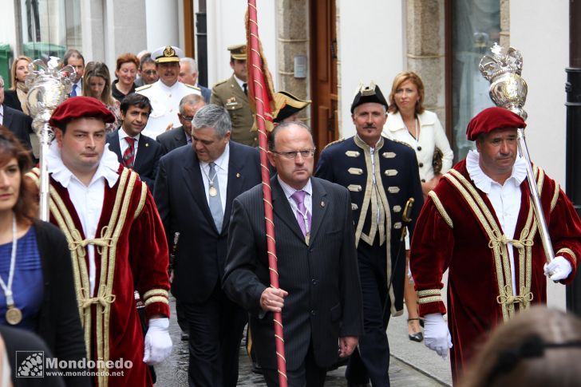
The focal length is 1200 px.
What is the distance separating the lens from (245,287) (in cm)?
561

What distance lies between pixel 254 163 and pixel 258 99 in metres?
1.38

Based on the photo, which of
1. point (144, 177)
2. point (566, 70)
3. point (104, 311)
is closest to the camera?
point (104, 311)

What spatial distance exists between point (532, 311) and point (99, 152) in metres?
3.76

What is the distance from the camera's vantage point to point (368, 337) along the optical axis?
730cm

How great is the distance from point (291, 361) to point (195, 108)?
3911 mm

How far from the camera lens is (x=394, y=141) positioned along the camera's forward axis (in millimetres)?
7594

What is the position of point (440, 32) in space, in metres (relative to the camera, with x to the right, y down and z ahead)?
(1.34, -1.43, 10.70)

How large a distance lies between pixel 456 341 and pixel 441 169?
10.9ft

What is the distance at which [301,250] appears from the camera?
5691 millimetres

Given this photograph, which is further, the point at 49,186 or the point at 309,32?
the point at 309,32

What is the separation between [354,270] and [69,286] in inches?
75.0

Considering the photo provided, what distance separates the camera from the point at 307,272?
568 centimetres

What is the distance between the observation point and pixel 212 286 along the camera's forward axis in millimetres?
6980

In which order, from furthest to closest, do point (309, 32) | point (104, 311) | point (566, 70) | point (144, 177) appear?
point (309, 32) > point (144, 177) > point (566, 70) > point (104, 311)

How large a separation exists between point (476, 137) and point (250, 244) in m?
1.23

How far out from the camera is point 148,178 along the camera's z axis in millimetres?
8672

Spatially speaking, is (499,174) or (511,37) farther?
(511,37)

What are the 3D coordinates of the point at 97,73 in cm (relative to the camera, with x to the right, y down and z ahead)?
(-184, -115, 1150)

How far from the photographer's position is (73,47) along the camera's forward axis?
1045 inches

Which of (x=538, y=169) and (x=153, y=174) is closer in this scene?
(x=538, y=169)

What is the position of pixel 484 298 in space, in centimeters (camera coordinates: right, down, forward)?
(94, 51, 584)

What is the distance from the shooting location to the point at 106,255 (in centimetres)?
543
